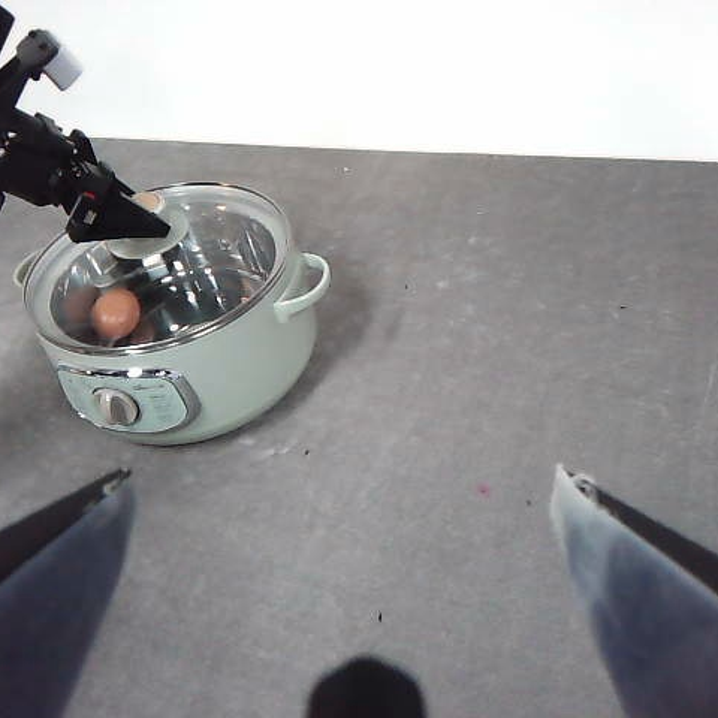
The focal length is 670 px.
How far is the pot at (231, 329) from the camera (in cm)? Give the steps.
Actual size ≈ 23.1 cm
Edge pixels: (58, 378), (303, 253)
Size in pixels = √((303 - 58)² + (378 - 253)²) = 275 px
Depth = focal length · actual size / size in pixels = 670 · 23.1 / 275 = 56.3 cm
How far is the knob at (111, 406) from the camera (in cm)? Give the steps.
Actual size ≈ 3.3 cm
Edge pixels: (97, 406), (138, 406)
Size in pixels = 138 - 97 = 41 px
Depth = focal length · actual size / size in pixels = 670 · 3.3 / 41 = 53.9 cm
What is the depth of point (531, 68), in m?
0.808
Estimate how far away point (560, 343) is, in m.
0.644
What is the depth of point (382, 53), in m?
0.851
